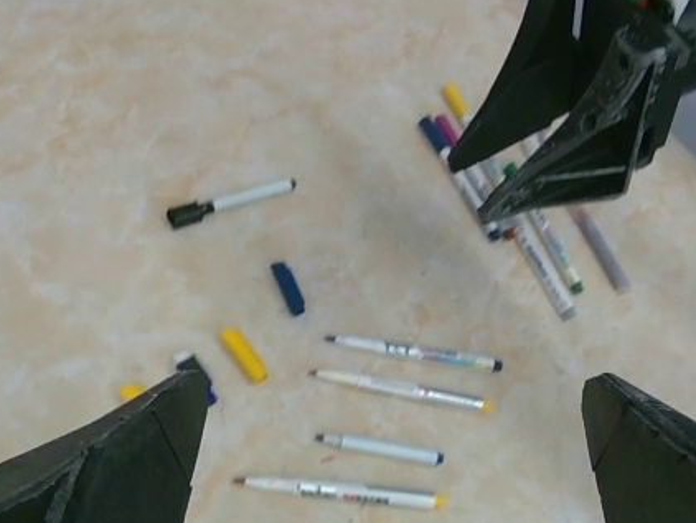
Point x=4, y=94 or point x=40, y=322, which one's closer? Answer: Point x=40, y=322 is nearer.
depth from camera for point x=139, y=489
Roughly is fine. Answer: Close to 112 mm.
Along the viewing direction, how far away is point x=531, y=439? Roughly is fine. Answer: Close to 457 mm.
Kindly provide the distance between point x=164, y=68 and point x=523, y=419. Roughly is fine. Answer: That's roughly 413 mm.
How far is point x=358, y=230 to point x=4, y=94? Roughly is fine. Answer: Straight line: 286 mm.
